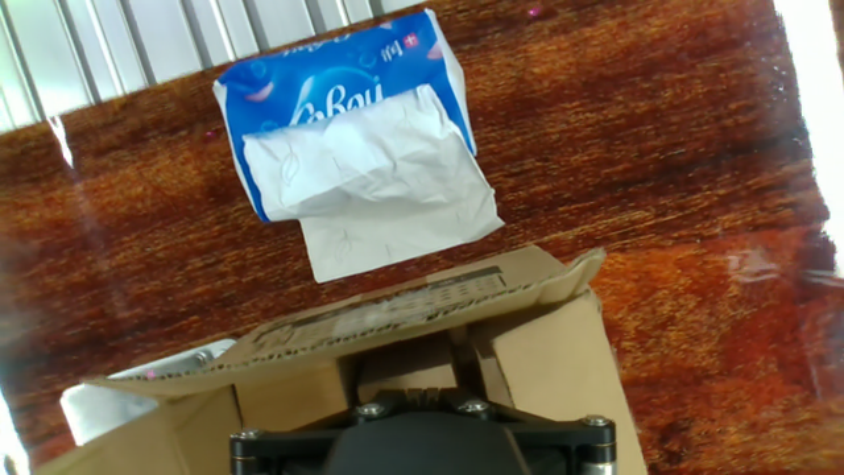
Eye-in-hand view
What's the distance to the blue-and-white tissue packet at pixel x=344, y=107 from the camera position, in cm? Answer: ~35.5 cm.
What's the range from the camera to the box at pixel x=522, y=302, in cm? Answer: ~25.4 cm.
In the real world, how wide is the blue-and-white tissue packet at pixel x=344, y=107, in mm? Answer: ~144 mm.
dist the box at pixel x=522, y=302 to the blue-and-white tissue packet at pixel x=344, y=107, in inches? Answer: ~6.8 in.
